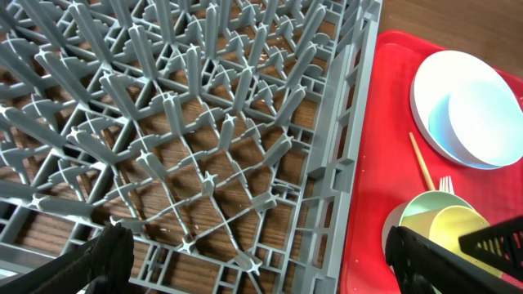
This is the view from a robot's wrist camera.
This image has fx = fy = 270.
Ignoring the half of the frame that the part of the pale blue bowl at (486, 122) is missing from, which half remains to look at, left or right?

Right.

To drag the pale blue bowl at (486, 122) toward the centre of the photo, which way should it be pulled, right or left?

Left.

